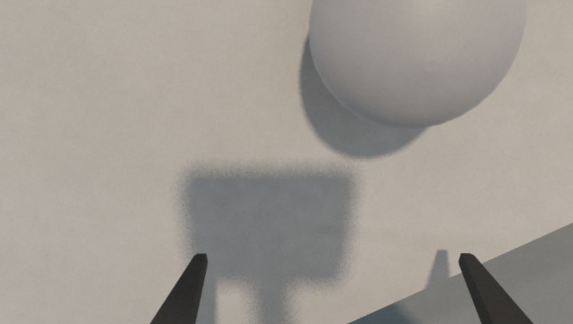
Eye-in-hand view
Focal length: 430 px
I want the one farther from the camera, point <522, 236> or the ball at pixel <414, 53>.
Point <522, 236> sits farther back.
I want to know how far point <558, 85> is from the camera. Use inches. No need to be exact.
It's roughly 4in from the lens.
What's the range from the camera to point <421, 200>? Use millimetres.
Depth: 134mm.
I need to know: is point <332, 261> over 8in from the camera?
No.
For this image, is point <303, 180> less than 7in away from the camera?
Yes.
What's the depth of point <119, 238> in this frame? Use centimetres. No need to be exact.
15cm.
